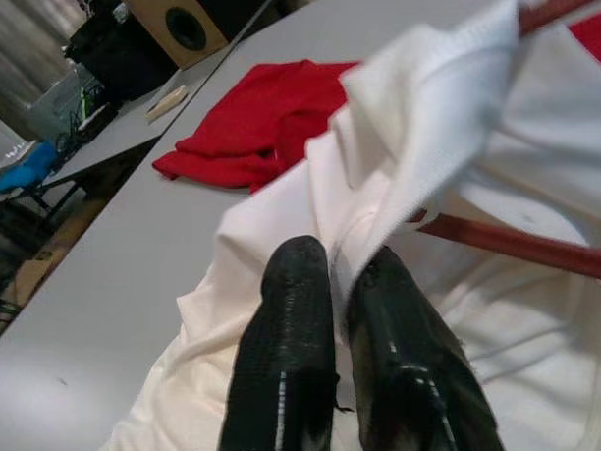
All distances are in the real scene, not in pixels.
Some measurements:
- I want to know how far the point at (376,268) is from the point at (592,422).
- about 11.5 cm
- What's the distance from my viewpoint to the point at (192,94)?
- about 85.2 cm
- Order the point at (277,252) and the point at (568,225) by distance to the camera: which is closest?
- the point at (277,252)
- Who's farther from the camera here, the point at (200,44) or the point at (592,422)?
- the point at (200,44)
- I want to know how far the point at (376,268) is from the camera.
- about 7.4 cm
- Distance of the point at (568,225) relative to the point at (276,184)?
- about 10.1 cm
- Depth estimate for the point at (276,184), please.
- about 15.9 cm
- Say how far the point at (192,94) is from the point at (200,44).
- about 22.5 cm
